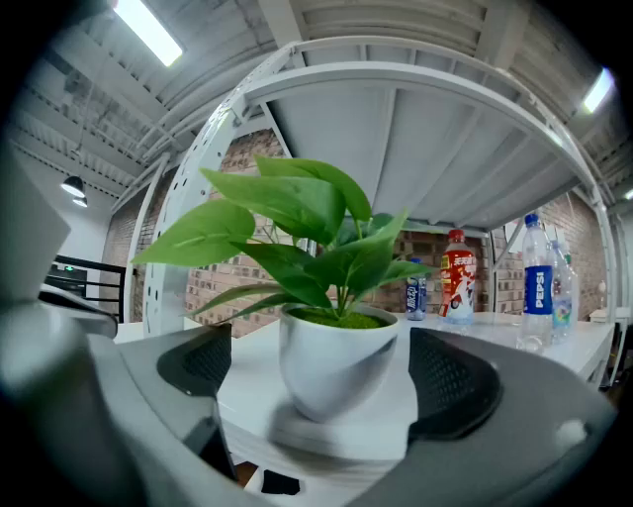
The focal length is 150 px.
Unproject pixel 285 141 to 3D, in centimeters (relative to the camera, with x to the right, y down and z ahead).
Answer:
(-7.5, -25.1, 28.3)

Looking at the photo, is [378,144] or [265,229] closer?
[378,144]

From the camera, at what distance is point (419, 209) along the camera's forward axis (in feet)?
1.685

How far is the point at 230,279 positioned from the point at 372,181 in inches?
34.21

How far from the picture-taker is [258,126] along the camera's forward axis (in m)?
1.013

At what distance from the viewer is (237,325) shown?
74.1 centimetres

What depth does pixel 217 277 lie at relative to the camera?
0.827 m

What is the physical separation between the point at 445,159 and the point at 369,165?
7.61 inches

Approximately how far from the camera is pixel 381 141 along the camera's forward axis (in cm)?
25.8

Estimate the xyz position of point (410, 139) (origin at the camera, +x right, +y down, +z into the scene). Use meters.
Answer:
(0.193, -0.240, 0.238)

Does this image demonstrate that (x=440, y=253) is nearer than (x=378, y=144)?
No

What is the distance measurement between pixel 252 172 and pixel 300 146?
2.762 feet

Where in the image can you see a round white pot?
(335, 361)

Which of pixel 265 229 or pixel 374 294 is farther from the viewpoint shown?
pixel 265 229

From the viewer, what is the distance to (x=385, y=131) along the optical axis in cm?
22.8

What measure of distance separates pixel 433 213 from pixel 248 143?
1425 mm

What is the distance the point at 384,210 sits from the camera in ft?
1.867

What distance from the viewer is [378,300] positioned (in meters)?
0.642
